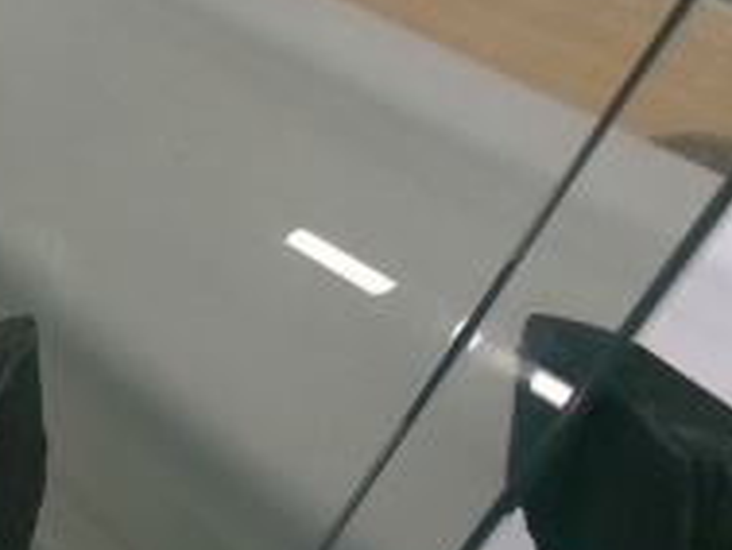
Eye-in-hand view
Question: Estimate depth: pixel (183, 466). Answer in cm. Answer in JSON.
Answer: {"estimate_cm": 16.0}

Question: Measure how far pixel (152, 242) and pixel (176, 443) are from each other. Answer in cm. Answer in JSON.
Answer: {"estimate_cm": 5.3}

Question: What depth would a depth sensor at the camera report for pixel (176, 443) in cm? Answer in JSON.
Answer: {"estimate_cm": 16.3}

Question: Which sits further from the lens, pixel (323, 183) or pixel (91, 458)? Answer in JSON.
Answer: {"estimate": "pixel (323, 183)"}

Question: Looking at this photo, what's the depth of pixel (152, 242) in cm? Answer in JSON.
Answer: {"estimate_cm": 19.4}

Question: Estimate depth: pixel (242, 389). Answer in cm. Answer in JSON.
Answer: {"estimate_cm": 17.3}

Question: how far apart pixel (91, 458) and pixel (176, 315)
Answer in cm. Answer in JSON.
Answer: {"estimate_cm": 3.8}

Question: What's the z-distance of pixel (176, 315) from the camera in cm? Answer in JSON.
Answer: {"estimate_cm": 18.2}

